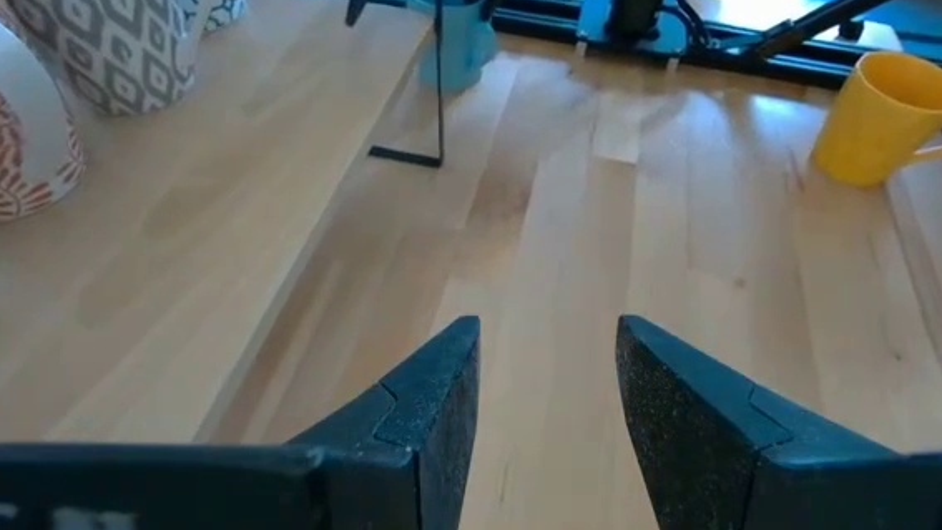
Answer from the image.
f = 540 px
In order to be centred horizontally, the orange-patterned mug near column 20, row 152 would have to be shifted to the right.
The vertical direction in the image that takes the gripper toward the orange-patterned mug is up.
